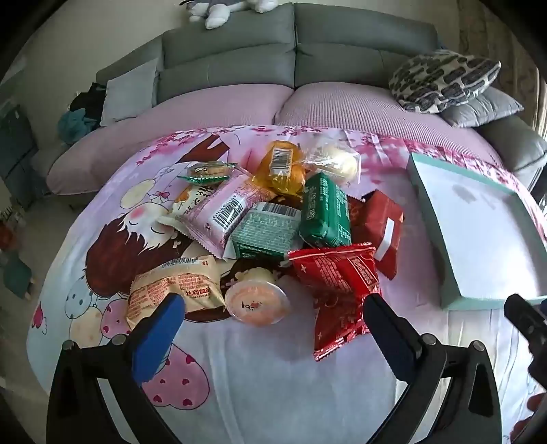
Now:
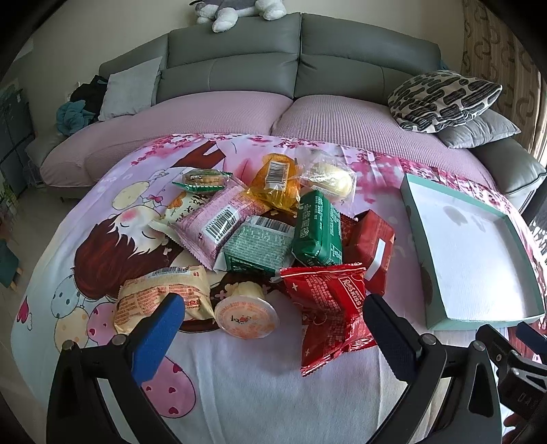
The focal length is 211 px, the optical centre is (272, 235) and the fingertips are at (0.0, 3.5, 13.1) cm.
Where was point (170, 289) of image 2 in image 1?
[180, 279]
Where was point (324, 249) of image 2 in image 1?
[332, 230]
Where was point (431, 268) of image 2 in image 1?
[443, 247]
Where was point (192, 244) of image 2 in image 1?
[201, 235]
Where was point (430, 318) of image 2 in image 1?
[444, 297]
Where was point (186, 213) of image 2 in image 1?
[193, 206]
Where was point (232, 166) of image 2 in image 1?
[236, 156]
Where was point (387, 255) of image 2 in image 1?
[397, 234]
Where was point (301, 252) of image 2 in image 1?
[308, 234]
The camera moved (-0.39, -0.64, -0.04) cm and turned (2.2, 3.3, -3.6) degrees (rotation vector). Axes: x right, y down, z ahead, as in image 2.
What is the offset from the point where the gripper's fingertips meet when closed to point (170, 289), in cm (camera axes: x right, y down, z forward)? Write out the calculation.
Same point in image 1: (180, 279)
Lens distortion: too large to triangulate
Depth: about 14.1 cm
Right of the camera: about -7.6 cm
Down from the camera: about 4.1 cm
Offset = (right, down, depth) - fingertips = (-7.6, 4.1, 14.1) - (0.0, 3.5, 13.1) = (-7.6, 0.6, 1.0) cm
Between the fingers? no
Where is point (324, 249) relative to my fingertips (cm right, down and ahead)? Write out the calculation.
Same point in image 1: (332, 230)
Lens distortion: small
With the camera's turn undone = (332, 230) rotated by (-2.2, -3.3, 3.6) degrees = (319, 241)
Shift in y = 241 - 249 = -8 px, too small to triangulate
Depth: about 16.3 cm
Right of the camera = (x - centre x) * depth / focal length = (324 - 272) * 16.3 / 211 = 4.0 cm
Down from the camera = (y - centre y) * depth / focal length = (249 - 235) * 16.3 / 211 = 1.1 cm
Offset = (right, down, depth) - fingertips = (4.0, 1.1, 16.3) - (0.0, 3.5, 13.1) = (4.0, -2.4, 3.2) cm
Between the fingers? no
